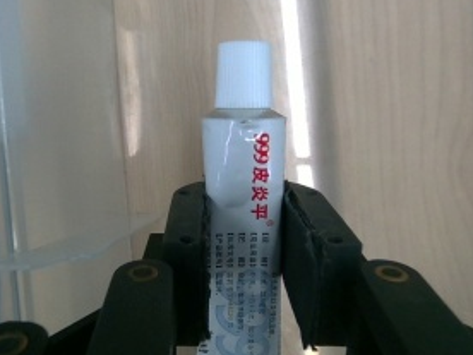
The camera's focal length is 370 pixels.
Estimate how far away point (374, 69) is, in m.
0.166
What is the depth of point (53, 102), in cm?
16.8
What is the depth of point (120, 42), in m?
0.167
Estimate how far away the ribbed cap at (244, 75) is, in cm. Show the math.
Actual size: about 1.5 cm
Opposite edges: (244, 42), (244, 107)
Size in pixels = 107 - 42 = 65 px
Distance = focal length * actual size / size in pixels = 370 * 1.5 / 65 = 8.5 cm
